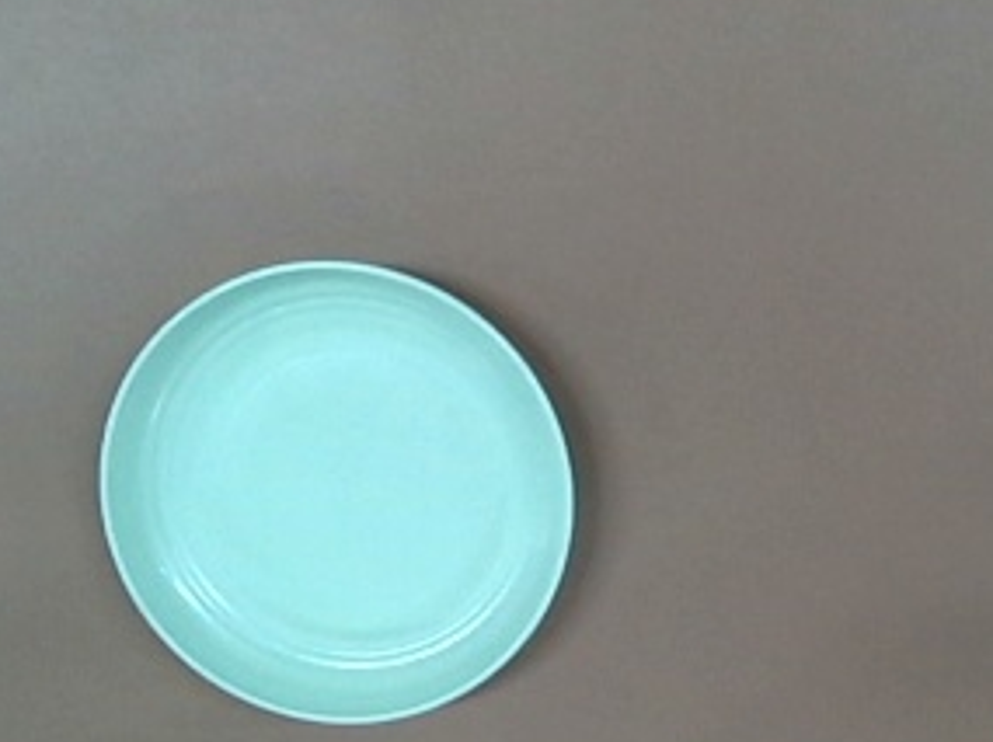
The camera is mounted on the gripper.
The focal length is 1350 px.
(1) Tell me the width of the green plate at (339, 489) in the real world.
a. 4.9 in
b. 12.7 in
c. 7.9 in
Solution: c.
